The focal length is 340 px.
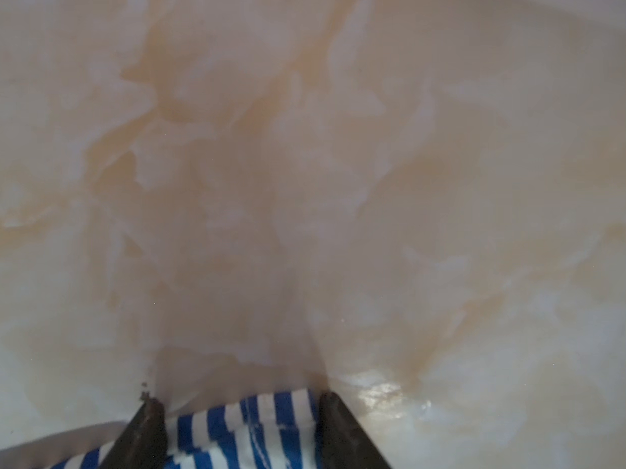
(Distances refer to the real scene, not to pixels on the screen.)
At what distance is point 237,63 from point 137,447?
0.281 ft

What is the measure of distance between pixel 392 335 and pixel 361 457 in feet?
0.100

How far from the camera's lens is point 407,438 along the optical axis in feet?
0.346

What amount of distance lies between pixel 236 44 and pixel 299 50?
0.050ft

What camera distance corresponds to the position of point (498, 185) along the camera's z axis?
96 mm

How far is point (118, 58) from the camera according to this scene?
72 millimetres

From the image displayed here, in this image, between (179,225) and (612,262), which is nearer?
(179,225)

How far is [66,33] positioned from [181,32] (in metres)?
0.028

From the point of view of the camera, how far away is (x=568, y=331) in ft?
0.353

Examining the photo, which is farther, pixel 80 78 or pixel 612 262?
pixel 612 262

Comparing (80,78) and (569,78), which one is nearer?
(80,78)

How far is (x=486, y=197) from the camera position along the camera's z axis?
9.6 cm

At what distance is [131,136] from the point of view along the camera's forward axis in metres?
0.076

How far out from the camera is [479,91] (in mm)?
91

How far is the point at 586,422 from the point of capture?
0.114 meters

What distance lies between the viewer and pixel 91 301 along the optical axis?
0.080 meters

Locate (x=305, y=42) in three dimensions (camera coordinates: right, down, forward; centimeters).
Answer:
(-0.2, -4.2, 8.1)

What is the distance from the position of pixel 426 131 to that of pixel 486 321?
1.99 inches

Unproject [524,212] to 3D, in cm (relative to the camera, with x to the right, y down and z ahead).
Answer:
(5.2, -0.5, 9.9)

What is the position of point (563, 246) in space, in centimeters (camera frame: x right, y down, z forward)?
(6.2, 0.3, 10.2)

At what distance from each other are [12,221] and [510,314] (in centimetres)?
13.3
